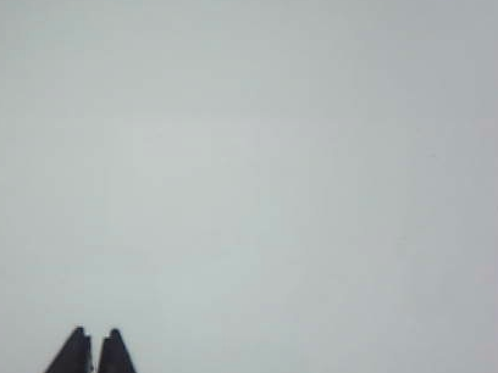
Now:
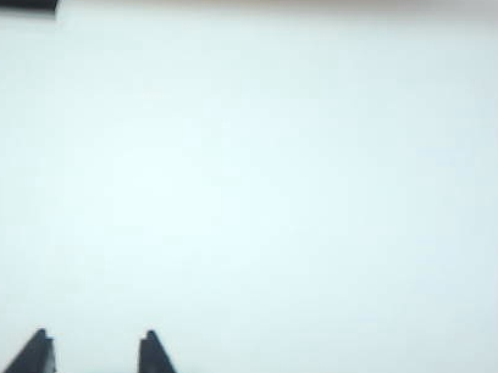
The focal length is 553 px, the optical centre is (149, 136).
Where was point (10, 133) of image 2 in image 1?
out of view
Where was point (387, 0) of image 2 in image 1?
out of view
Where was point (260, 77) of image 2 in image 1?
out of view
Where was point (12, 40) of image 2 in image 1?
out of view
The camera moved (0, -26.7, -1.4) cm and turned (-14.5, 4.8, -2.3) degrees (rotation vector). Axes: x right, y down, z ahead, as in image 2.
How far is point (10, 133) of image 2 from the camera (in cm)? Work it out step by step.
Match in image 1: out of view, so can't triangulate
Depth ≈ 47.1 cm
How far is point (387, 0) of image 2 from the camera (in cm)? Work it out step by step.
Match in image 1: out of view, so can't triangulate
Depth ≈ 57.6 cm
